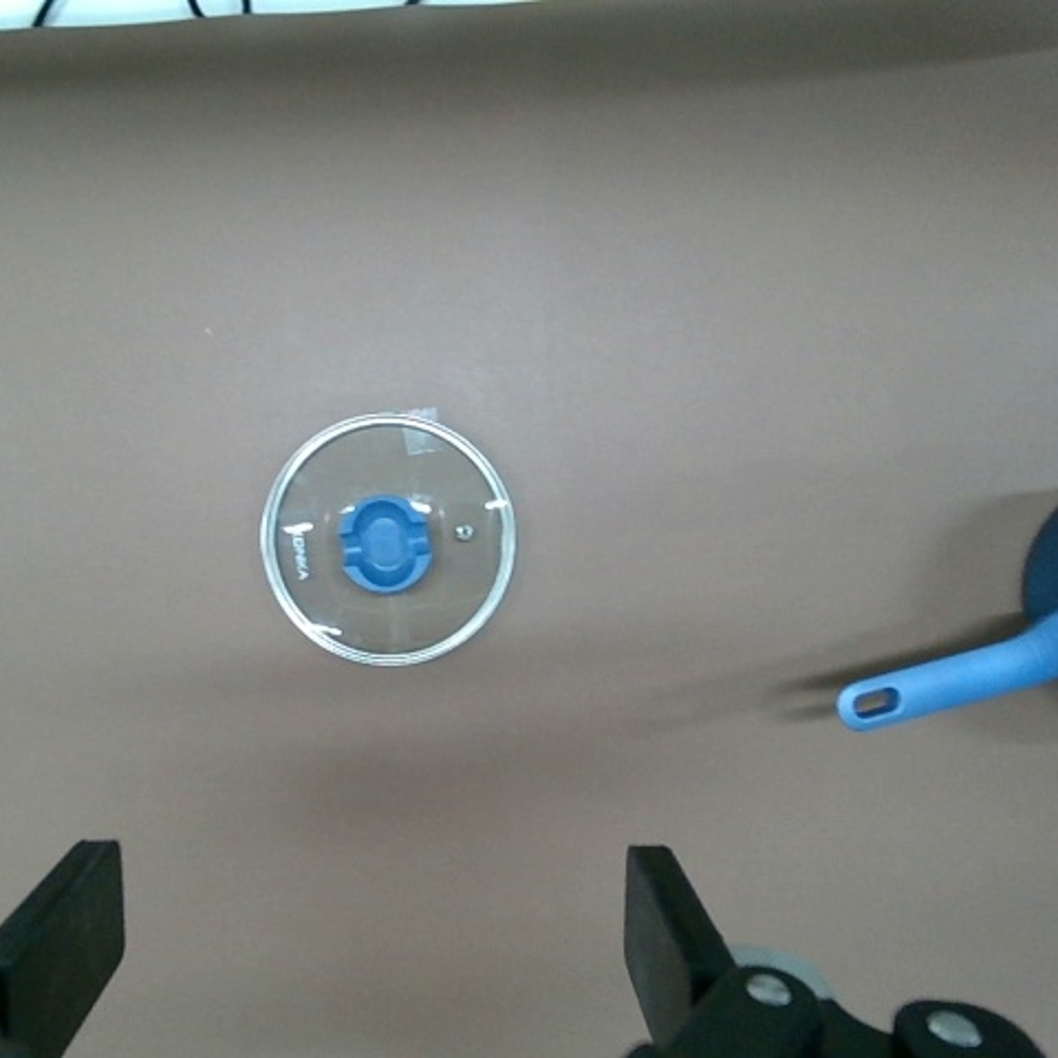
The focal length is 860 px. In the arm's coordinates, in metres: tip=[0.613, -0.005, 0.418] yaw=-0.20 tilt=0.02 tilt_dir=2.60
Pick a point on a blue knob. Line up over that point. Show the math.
Blue knob: at (384, 534)
Spot straight below the gripper: (427, 578)
Gap right in the picture ≈ -0.025 m
Gap up in the picture ≈ 0.034 m
Picture right, in the arm's axes = (cos(yaw), sin(yaw)) = (cos(-0.20), sin(-0.20)) = (0.980, -0.199)
Picture up, in the arm's axes = (-sin(yaw), cos(yaw)) = (0.199, 0.980)
Move = gap right × picture right + gap up × picture up = -0.025 × (0.980, -0.199) + 0.034 × (0.199, 0.980) = (-0.018, 0.038) m
Goal = tip + move = (0.613, -0.005) + (-0.018, 0.038) = (0.595, 0.033) m
Length of the move = √((-0.018)² + 0.038²) = 0.042 m
Already lined up (within 0.02 m)? 0.042 ≥ 0.02, so no
